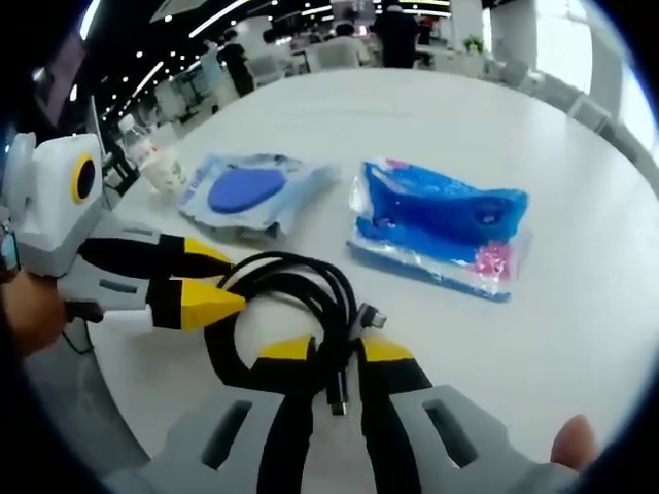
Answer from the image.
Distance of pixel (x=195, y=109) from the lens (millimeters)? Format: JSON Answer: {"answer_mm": 3877}
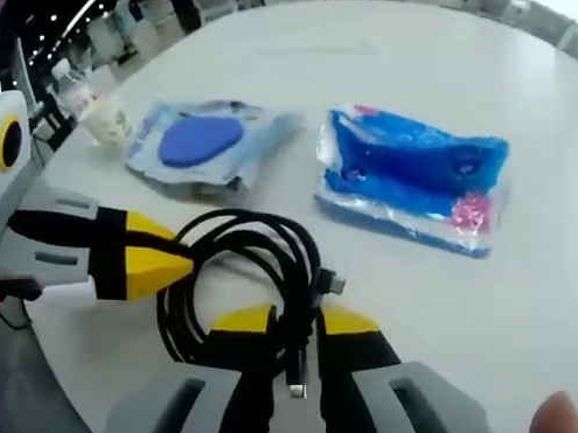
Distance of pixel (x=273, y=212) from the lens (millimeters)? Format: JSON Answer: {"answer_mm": 180}
